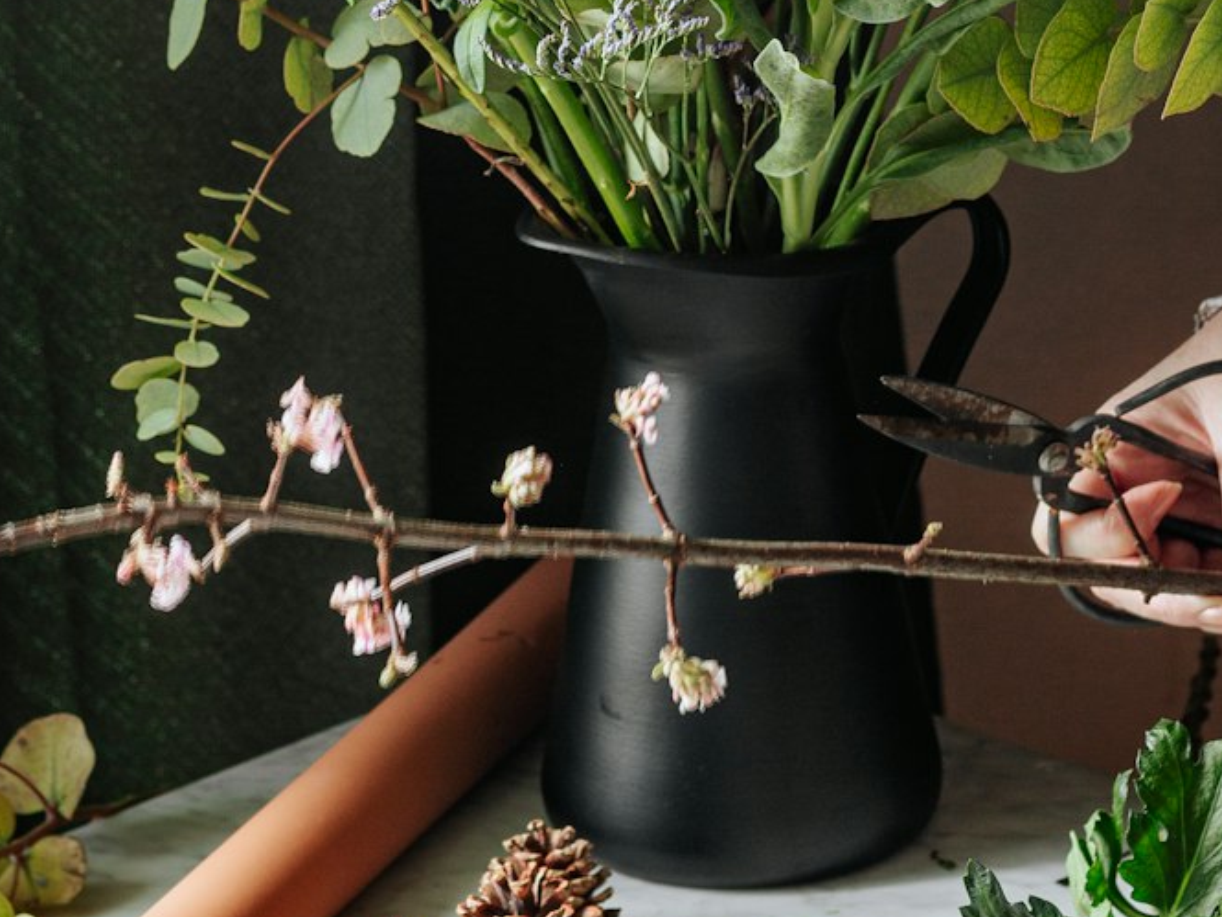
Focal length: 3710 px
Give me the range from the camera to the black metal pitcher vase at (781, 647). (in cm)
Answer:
Roughly 130.5 cm
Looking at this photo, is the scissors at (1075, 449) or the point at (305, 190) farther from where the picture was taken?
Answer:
The point at (305, 190)
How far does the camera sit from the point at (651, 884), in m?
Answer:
Roughly 1.339 m
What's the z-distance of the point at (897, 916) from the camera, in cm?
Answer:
Roughly 132.0 cm
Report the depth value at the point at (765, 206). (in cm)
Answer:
Roughly 130.7 cm
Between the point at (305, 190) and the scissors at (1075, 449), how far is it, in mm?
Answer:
Roughly 471 mm
